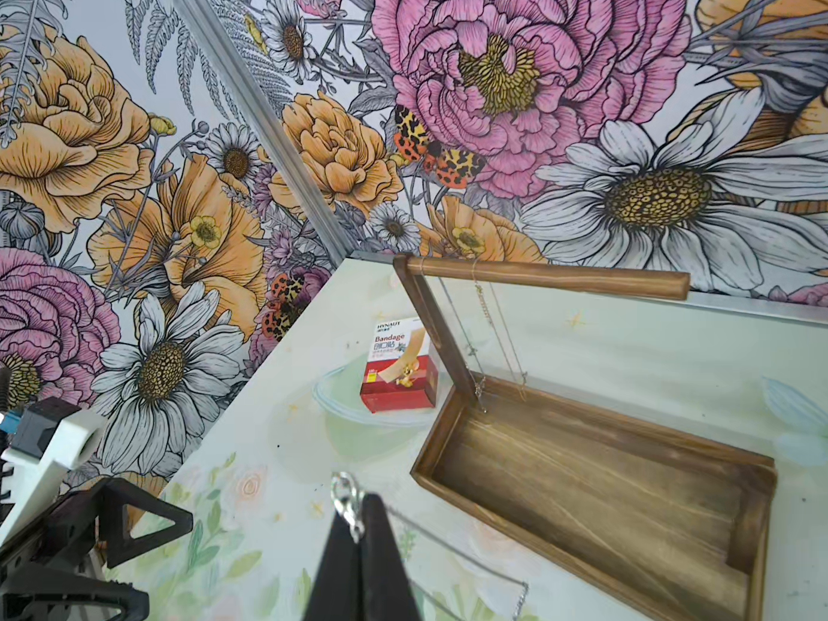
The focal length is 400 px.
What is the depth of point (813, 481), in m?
0.351
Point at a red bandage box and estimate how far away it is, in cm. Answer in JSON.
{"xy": [398, 384], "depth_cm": 57.1}
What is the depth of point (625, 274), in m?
0.279
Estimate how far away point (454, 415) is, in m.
0.532
